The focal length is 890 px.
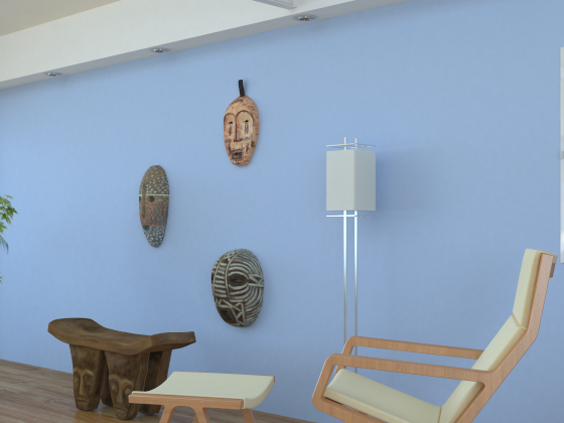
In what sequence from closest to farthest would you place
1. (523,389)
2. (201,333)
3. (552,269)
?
(552,269) → (523,389) → (201,333)

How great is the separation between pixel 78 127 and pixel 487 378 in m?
4.15

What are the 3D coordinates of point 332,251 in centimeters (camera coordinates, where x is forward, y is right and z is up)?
(485, 27, -21)

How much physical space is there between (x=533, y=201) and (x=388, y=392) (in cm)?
114

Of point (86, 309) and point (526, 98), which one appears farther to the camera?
point (86, 309)

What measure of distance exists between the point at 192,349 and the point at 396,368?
262 cm

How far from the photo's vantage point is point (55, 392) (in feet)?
18.5

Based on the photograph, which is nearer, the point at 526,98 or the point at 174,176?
the point at 526,98

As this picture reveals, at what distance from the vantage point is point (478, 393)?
10.3ft

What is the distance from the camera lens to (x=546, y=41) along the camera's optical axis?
4.08m

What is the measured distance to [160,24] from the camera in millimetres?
5517

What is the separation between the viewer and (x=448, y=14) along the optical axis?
4.41 m

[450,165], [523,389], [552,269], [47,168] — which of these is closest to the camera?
[552,269]

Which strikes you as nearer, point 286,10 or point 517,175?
point 517,175

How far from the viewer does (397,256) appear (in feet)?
15.0

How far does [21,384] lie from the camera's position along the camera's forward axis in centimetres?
592

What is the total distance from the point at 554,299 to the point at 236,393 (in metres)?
1.49

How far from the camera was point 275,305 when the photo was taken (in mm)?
5113

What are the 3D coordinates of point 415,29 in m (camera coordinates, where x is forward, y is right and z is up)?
(4.53, 0.66, 0.90)

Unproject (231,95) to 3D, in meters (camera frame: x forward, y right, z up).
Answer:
(5.38, -0.31, 0.70)

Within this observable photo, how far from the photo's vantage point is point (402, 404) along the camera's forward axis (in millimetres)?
3552

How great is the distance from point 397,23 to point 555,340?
173cm

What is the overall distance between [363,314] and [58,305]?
2778mm
